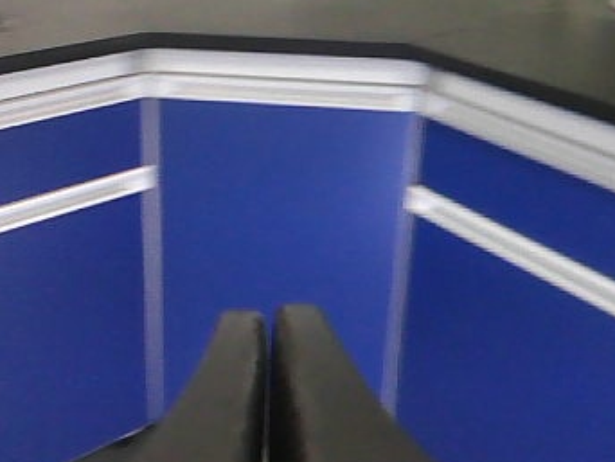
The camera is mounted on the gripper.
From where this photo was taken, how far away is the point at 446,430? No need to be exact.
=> 1.38 meters.
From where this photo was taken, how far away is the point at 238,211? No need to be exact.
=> 1.21 meters.
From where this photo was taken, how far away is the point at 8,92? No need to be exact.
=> 1.11 meters.
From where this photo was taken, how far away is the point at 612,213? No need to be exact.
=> 1.03 meters.
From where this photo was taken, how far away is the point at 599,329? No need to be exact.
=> 1.10 meters.
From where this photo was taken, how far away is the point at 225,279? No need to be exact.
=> 1.26 meters.
